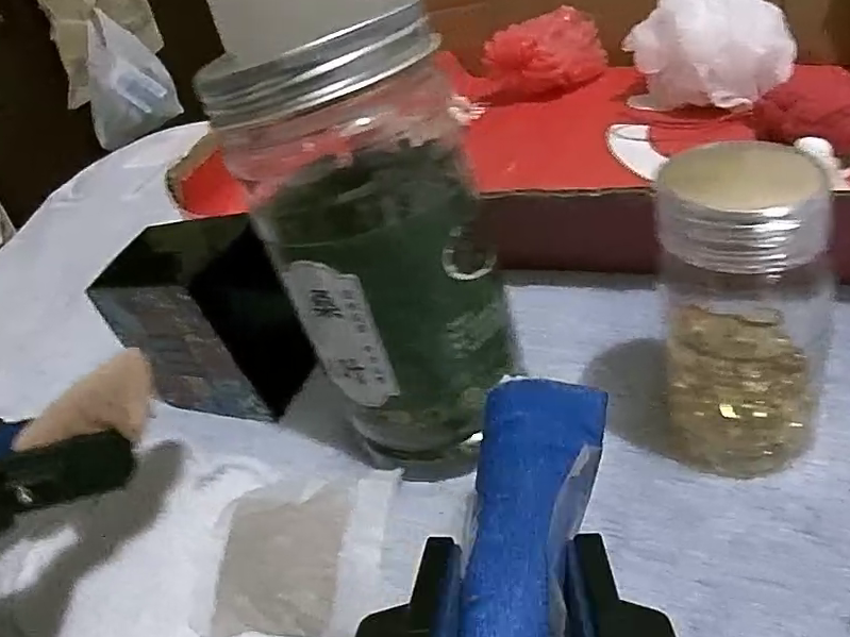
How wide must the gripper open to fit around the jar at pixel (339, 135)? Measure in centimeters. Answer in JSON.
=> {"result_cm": 5.0}
